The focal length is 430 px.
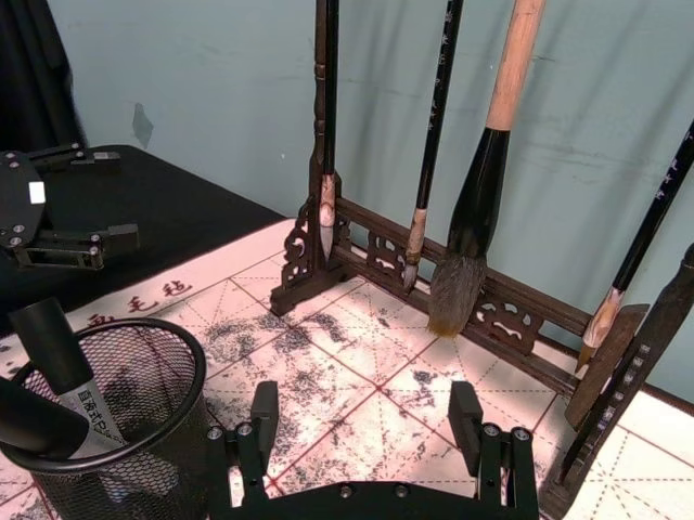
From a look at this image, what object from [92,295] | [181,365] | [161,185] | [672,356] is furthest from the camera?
[161,185]

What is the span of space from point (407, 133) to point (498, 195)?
0.620 feet

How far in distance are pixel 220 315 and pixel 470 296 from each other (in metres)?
0.22

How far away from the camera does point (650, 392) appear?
1.057ft

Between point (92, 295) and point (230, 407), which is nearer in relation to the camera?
point (230, 407)

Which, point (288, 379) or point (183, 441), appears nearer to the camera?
point (183, 441)

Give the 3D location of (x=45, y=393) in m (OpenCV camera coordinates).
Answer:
(-0.152, 0.068, 0.215)

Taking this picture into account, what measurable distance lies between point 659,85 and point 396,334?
25.5 centimetres

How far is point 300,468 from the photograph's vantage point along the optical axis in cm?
26.5

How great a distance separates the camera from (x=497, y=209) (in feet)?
0.77

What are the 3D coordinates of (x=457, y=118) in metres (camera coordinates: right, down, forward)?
(0.095, -0.120, 0.360)

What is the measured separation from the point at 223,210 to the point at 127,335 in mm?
328

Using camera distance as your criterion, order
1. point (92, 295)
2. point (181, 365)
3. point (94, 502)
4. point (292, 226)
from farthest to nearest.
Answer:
point (292, 226) > point (92, 295) > point (181, 365) > point (94, 502)

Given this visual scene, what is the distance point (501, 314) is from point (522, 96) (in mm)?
169

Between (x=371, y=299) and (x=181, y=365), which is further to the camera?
(x=371, y=299)

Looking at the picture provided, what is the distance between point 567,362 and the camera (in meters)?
0.34

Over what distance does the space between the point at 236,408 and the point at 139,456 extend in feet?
0.41

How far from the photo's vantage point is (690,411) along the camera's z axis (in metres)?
0.31

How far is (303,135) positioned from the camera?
0.48 meters

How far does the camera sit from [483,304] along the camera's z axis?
28.1 centimetres

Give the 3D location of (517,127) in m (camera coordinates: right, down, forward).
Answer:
(0.136, -0.104, 0.332)

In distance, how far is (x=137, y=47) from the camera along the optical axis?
61.7 centimetres

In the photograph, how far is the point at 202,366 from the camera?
207 mm
